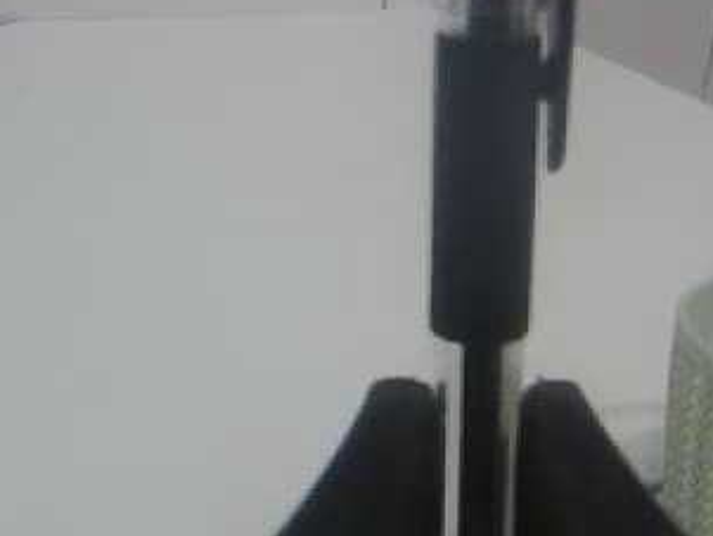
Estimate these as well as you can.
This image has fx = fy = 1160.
Query: How far does the spot at pixel (697, 3) sit from the spot at pixel (382, 532) in m? Number only.
Result: 1.147
Query: How big is the depth gap between the spot at pixel (451, 271) and the spot at pixel (382, 532) in m? Number only.
Result: 0.022
Query: nearer the camera? the spot at pixel (103, 447) or the spot at pixel (654, 349)
Result: spot at pixel (103, 447)
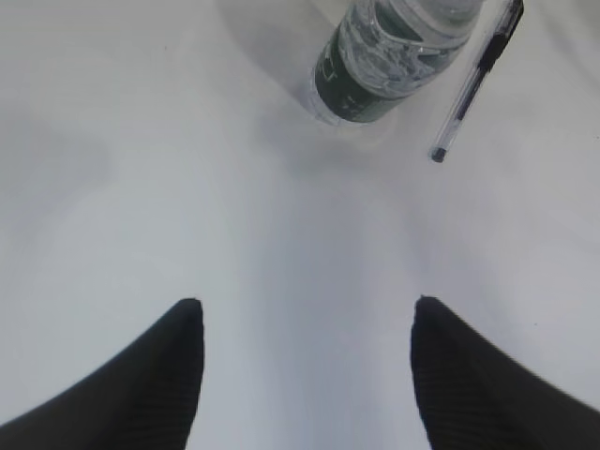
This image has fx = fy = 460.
Query: How far does the spot at pixel (153, 74) sit from the spot at pixel (122, 392) in m? Number only.
Result: 0.276
Query: How big is the depth gap between the spot at pixel (185, 268) and the spot at pixel (122, 392) in m? Number only.
Result: 0.230
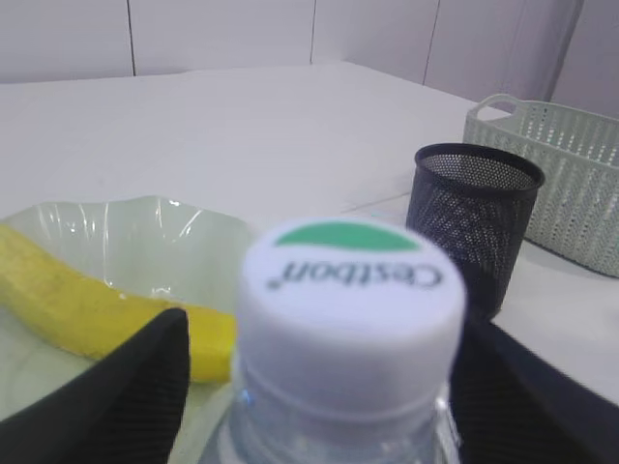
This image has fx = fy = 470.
Query: How far does the spot at pixel (425, 64) sit from the spot at pixel (401, 131) in m? Number only.
Result: 0.718
Query: How big is the depth gap between the spot at pixel (509, 81) and the spot at pixel (425, 64) in m? Number only.
Result: 0.288
